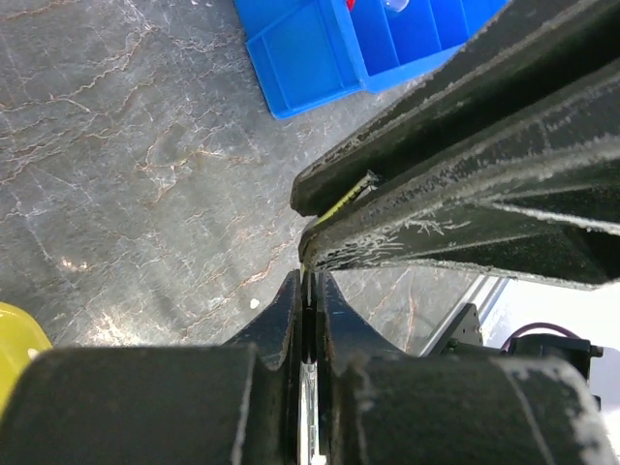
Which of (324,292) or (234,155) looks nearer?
(324,292)

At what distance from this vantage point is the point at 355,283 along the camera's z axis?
335 millimetres

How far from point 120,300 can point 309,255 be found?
0.15 meters

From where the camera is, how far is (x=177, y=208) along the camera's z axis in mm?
218

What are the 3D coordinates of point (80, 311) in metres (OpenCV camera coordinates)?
(-0.112, 0.037, 0.180)

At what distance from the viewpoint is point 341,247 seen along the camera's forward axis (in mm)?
78

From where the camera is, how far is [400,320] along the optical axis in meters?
0.39

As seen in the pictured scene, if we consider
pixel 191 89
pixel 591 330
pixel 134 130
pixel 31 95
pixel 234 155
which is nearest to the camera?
pixel 31 95

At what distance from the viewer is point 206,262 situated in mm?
230

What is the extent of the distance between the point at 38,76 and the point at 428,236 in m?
0.19

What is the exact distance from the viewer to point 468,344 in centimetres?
44.7

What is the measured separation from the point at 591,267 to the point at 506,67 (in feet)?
0.20

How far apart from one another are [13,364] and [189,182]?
120 mm

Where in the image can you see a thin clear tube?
[308,387]

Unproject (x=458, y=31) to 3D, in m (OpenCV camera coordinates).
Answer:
(0.146, -0.207, 0.385)

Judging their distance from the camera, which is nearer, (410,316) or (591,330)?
(410,316)

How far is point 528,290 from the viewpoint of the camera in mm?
675

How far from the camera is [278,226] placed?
27.3 centimetres
